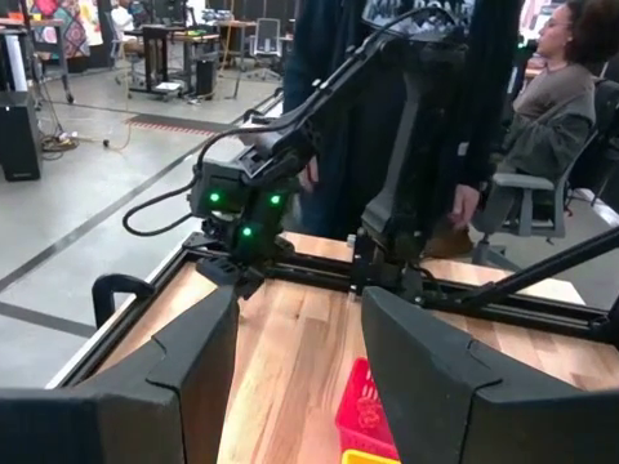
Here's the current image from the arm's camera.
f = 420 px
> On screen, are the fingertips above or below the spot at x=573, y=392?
above
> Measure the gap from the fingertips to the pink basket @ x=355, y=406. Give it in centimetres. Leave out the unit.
44.2
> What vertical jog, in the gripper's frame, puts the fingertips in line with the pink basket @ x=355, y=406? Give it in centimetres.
down: 30.8
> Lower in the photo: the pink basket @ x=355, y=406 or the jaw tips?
the pink basket @ x=355, y=406
